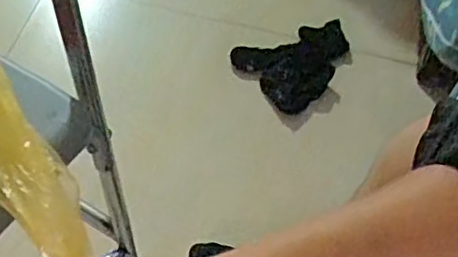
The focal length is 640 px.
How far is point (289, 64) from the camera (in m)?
1.18
